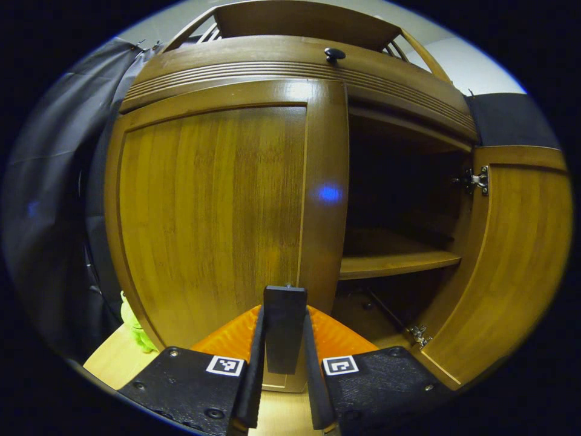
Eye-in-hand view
Of the two, the shelf near x=397, y=263 and point x=128, y=256, which is closest to the camera?
Point x=128, y=256.
which one closer to camera, point x=427, y=242 or the black upright handle near x=285, y=339?
The black upright handle near x=285, y=339.
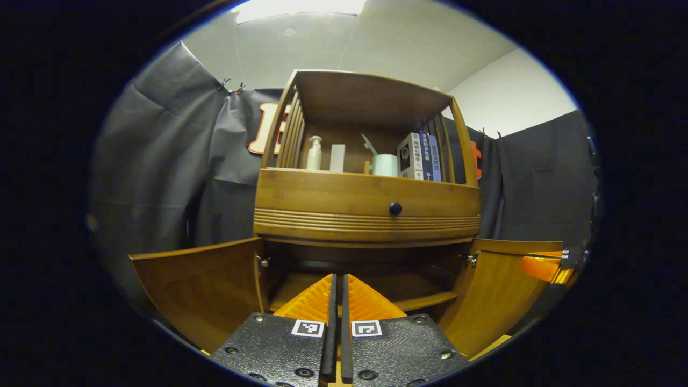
Of the two, the drawer knob near x=395, y=208 and the bottle near x=314, y=153, which is closest to the camera?
The drawer knob.
which one closer to camera, the inner shelf near x=424, y=301 or point x=465, y=146?
The inner shelf near x=424, y=301.
